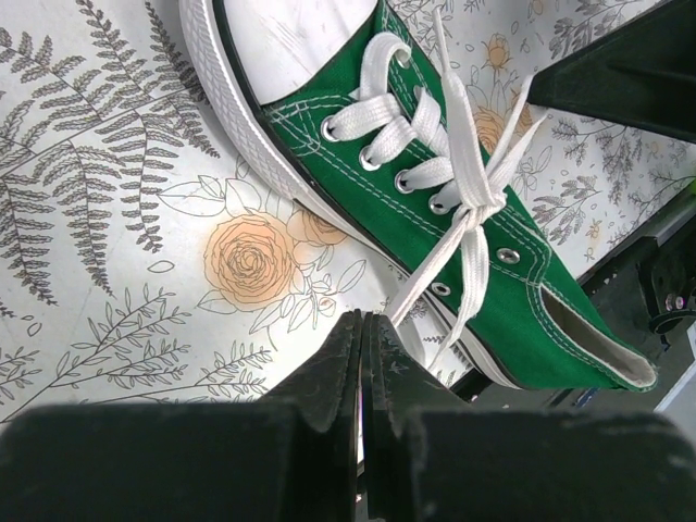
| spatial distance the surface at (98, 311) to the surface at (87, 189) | 45 mm. |
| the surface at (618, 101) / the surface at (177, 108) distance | 191 mm. |
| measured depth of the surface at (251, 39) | 160 mm. |
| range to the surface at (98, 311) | 177 mm. |
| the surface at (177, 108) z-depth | 187 mm. |
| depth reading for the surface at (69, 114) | 171 mm. |
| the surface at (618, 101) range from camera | 206 mm. |
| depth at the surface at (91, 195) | 175 mm. |
